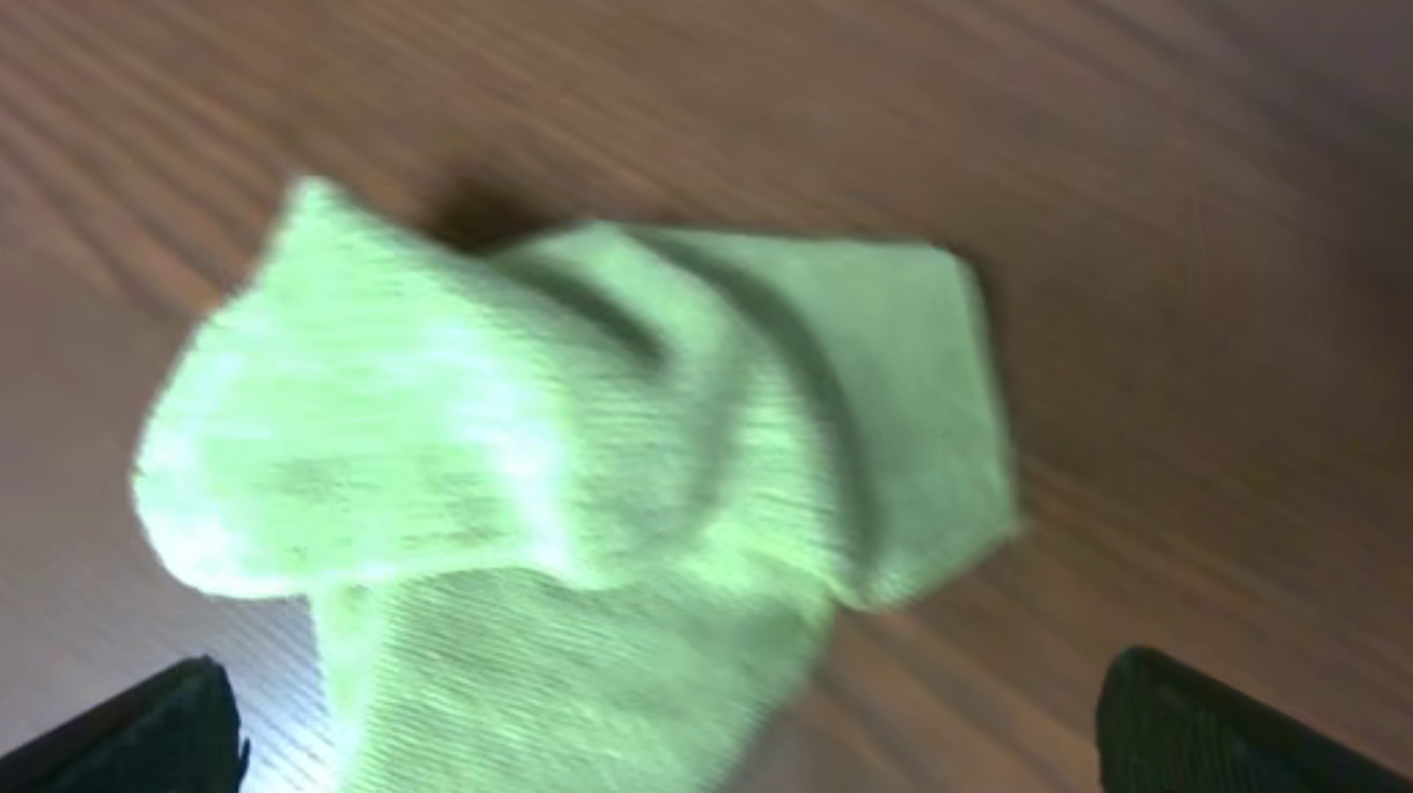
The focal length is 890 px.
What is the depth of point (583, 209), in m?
0.260
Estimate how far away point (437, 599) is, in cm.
22.6
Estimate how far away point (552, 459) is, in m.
0.215
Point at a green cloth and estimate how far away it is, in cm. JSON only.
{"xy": [594, 448], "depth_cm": 21.3}
